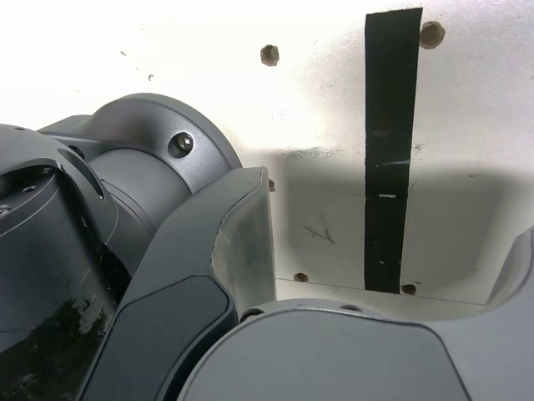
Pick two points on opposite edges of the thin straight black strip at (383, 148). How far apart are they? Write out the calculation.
True span ≈ 2.0 cm
Endpoints: (365, 147), (410, 150)
Span in pixels = √((410 - 365)² + (150 - 147)²) = 45 px
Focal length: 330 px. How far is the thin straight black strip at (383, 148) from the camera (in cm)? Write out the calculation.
Distance from the camera = focal length × true span / span in pixels = 330 × 2.0 / 45 = 14.7 cm
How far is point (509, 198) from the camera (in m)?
0.145
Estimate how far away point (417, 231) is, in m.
0.168
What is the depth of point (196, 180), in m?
0.168
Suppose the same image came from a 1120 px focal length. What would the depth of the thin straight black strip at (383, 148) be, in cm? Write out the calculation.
Distance from the camera = focal length × true span / span in pixels = 1120 × 2.0 / 45 = 49.8 cm
